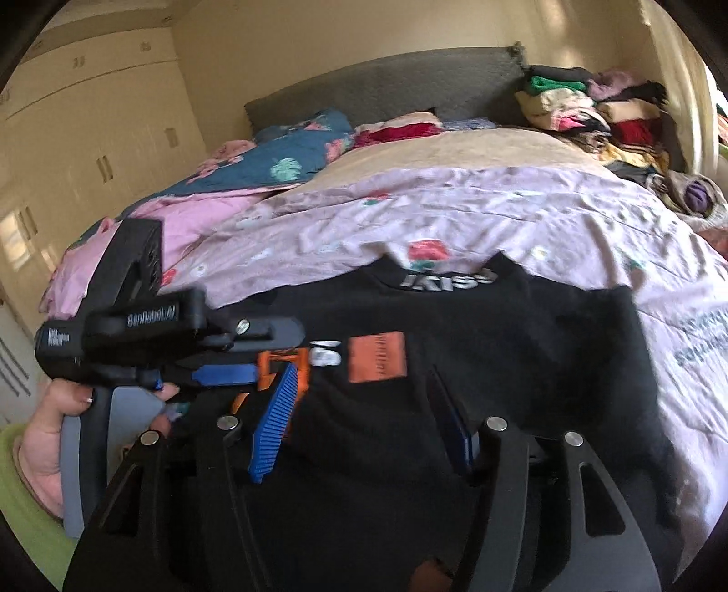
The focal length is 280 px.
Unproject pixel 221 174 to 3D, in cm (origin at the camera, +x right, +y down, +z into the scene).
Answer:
(-47.8, -42.3, 80.0)

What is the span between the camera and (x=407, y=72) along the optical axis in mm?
1384

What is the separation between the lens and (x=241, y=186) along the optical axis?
0.818 m

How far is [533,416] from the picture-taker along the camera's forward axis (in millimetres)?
143

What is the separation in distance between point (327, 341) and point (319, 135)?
3.676 ft

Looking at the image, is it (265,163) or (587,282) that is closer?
(587,282)

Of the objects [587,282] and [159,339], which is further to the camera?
[587,282]

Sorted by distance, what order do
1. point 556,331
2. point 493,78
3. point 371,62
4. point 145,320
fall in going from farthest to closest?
point 371,62 → point 493,78 → point 556,331 → point 145,320

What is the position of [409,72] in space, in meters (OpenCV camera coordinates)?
(0.313, -1.497, 1.380)

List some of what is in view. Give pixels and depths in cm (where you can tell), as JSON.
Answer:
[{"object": "green sleeve", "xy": [23, 515]}, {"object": "blue leaf-print quilt", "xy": [282, 160], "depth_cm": 89.9}, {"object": "headboard", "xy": [386, 86], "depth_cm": 146.8}, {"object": "collar", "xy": [448, 280], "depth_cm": 26.4}]

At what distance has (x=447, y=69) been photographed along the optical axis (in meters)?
1.294

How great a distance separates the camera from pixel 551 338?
180mm

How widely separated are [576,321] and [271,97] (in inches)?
93.45

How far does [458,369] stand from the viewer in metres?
0.188

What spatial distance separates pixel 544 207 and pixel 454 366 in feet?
1.139

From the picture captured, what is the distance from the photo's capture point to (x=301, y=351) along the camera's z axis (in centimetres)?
22.4

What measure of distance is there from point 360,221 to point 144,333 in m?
0.412

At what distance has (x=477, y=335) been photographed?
0.671ft
